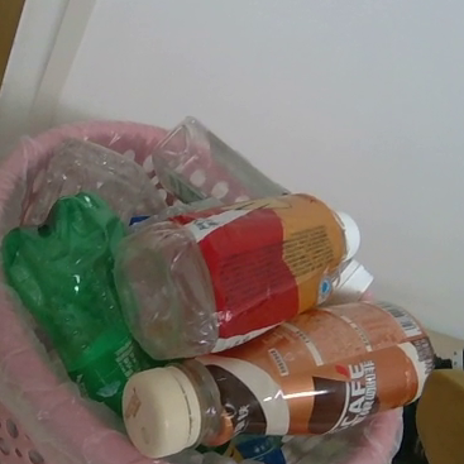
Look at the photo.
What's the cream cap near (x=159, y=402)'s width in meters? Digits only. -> 0.030
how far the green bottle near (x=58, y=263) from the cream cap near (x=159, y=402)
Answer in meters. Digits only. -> 0.074
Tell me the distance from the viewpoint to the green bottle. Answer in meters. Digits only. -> 0.215
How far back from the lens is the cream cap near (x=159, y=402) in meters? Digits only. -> 0.182
